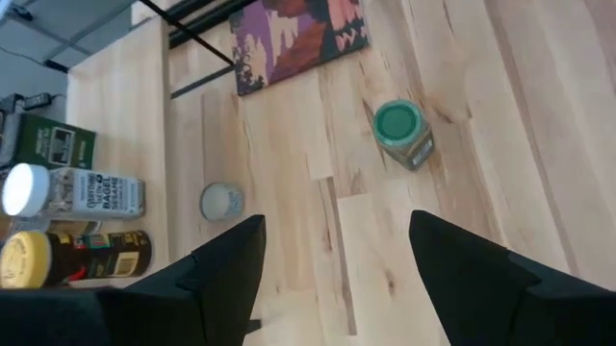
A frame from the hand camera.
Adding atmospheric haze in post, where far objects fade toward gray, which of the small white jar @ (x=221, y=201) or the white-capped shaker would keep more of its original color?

the white-capped shaker

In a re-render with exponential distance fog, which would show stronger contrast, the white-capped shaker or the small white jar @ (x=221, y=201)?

the white-capped shaker

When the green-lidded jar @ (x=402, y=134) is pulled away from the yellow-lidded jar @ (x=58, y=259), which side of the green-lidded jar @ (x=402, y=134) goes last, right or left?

left

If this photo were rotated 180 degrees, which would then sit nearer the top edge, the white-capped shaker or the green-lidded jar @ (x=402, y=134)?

the white-capped shaker

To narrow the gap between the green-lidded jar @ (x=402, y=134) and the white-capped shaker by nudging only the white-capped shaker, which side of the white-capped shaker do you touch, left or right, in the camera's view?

left

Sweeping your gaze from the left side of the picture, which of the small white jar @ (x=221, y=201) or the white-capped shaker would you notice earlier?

the white-capped shaker

